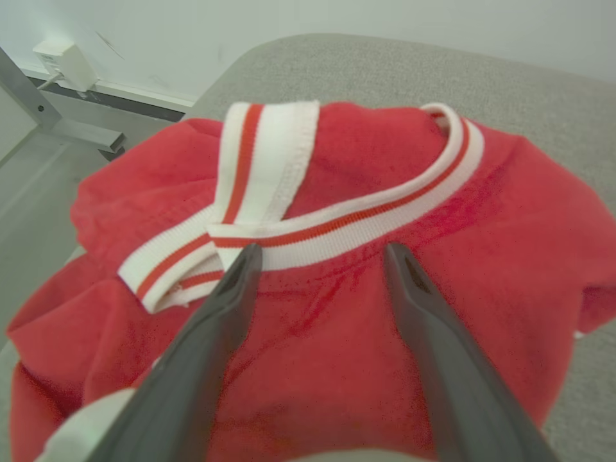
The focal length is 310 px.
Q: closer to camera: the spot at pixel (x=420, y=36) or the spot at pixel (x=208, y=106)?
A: the spot at pixel (x=208, y=106)
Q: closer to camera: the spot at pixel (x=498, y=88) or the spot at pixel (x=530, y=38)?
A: the spot at pixel (x=498, y=88)
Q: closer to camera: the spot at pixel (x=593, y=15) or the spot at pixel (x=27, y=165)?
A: the spot at pixel (x=593, y=15)
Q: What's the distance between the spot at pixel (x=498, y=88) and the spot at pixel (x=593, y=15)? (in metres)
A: 0.192 metres
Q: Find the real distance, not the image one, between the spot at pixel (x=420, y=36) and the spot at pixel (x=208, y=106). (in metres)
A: 0.278 metres
